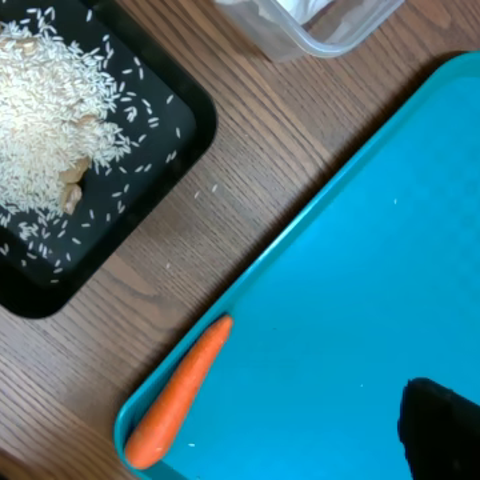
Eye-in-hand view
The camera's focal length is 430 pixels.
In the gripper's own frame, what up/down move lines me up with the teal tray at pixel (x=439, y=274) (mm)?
Down 101 mm
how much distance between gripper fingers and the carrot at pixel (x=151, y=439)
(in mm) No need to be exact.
256 mm
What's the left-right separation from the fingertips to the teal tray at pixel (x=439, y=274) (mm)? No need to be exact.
Right 192 mm
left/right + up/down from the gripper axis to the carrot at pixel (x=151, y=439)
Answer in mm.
Left 33 mm, down 203 mm
